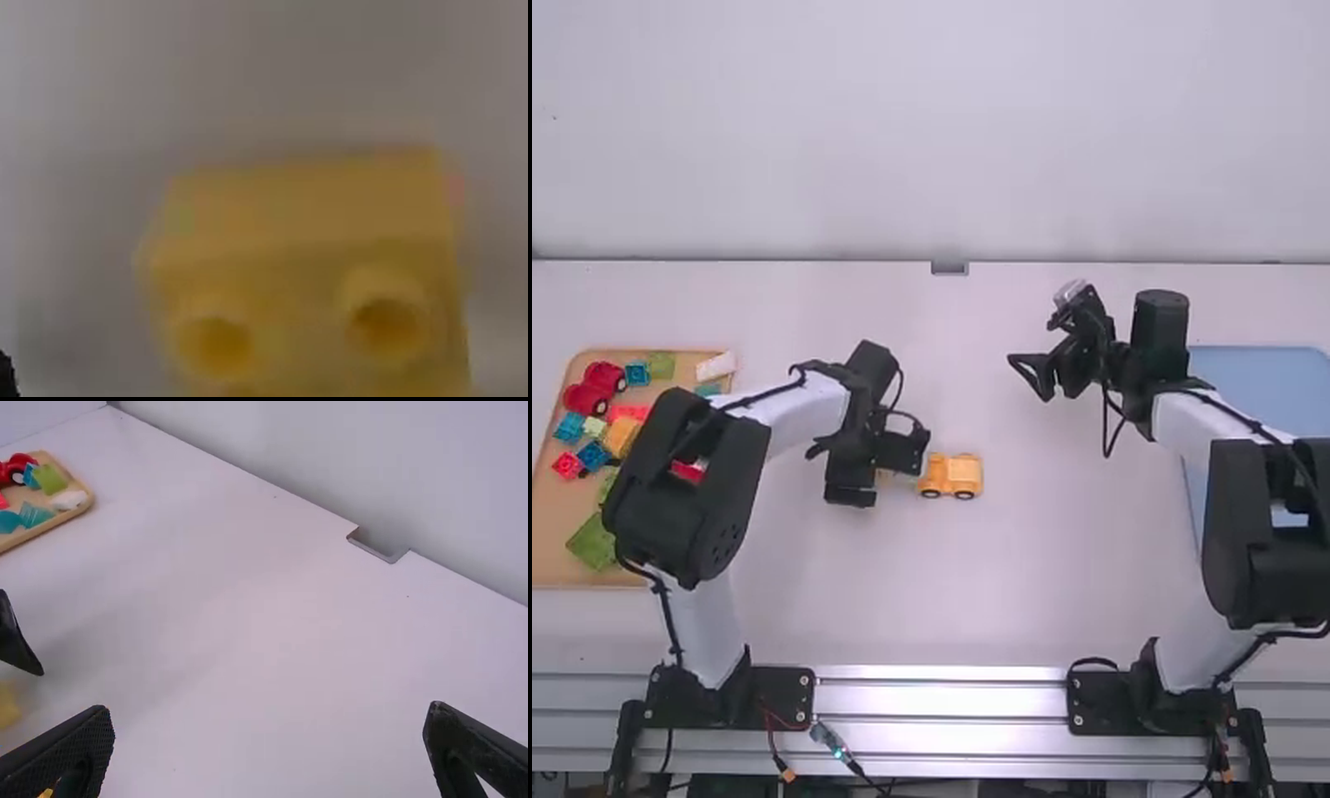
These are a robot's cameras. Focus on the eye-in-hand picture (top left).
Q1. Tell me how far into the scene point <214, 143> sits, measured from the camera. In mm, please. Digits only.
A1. 90

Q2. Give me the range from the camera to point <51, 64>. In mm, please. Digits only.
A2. 88

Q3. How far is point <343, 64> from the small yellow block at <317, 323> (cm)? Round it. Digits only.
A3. 3

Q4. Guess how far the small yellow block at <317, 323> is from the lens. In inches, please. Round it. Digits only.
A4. 3

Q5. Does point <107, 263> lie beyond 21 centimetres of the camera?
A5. Nope.

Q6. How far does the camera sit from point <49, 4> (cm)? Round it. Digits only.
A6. 8

